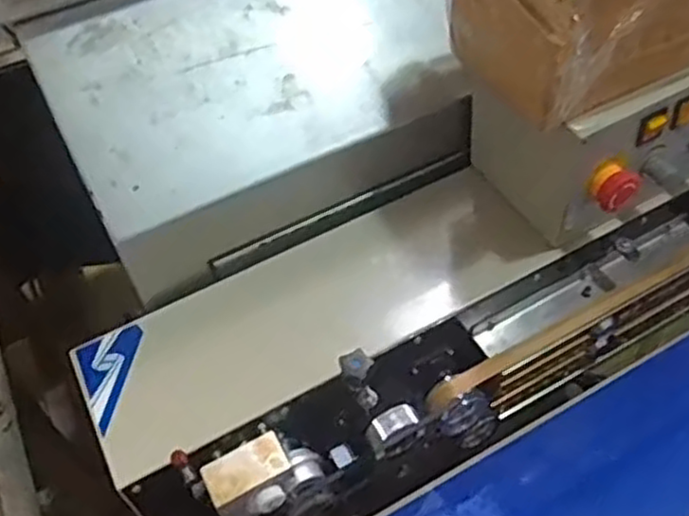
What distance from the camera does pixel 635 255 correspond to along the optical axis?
2.137 ft

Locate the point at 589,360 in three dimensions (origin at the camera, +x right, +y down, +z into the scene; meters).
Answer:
(0.233, 0.096, 0.704)

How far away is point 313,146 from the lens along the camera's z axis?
646 mm

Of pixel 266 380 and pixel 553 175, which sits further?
pixel 266 380

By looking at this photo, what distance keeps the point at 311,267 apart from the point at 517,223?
8.02 inches

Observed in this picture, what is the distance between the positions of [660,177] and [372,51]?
0.896 ft

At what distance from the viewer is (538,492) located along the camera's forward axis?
66.2 cm

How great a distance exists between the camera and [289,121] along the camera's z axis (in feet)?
2.116

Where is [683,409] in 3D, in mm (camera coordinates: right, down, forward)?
(316, 141, 689)

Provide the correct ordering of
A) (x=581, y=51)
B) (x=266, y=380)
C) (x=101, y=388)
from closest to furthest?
(x=581, y=51) < (x=101, y=388) < (x=266, y=380)

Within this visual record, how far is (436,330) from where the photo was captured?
66.0 cm

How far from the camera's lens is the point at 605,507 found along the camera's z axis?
0.661 metres

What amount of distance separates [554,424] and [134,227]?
412 mm

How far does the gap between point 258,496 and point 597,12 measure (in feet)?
1.366

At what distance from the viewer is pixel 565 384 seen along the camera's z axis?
2.320 ft

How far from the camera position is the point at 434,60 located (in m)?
0.680

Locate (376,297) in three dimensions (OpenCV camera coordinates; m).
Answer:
(0.032, 0.037, 0.720)

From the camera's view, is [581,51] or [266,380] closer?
[581,51]

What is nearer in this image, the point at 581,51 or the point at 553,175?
the point at 581,51

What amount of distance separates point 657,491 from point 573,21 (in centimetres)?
43.1

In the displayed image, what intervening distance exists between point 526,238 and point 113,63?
38.4 centimetres

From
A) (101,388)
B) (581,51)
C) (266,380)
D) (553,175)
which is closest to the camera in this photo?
(581,51)

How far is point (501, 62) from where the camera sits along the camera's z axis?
54.8 cm
